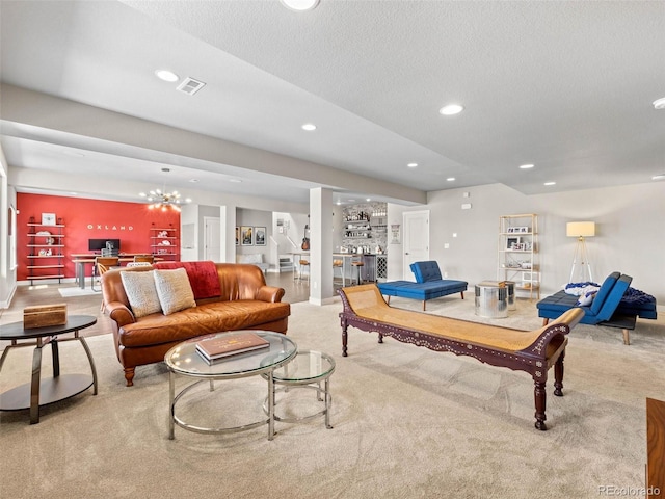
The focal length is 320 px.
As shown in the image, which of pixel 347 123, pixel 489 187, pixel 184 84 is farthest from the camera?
pixel 489 187

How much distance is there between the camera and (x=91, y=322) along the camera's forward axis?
2379 millimetres

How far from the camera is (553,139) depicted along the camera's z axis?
11.3 ft

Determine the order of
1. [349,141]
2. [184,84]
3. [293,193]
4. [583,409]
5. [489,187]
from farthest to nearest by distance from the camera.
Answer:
[293,193] > [489,187] > [349,141] > [184,84] > [583,409]

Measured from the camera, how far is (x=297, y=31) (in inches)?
67.8

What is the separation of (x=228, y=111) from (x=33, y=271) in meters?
9.15

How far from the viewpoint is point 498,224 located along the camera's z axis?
7398mm

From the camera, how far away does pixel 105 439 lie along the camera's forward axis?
74.9 inches

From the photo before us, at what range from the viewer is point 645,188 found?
589 centimetres

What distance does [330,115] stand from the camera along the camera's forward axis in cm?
354

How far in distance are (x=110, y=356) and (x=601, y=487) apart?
3.98 meters

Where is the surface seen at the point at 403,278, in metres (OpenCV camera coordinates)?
(2.00, 0.80, 9.01)

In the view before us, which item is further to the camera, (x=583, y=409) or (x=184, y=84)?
(x=184, y=84)

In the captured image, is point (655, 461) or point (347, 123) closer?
point (655, 461)

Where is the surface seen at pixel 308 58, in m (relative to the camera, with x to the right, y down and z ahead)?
(-0.15, -1.16, 1.95)

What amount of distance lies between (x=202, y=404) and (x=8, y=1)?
279 cm

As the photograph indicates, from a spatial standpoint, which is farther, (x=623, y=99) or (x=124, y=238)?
(x=124, y=238)

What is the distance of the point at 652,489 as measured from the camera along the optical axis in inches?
32.6

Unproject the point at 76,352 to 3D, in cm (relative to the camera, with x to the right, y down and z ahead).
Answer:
(-271, 110, 339)

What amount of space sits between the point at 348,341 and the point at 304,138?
269cm

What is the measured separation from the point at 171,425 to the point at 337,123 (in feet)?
10.9

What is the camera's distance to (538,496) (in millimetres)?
1475

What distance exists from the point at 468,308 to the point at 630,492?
174 inches
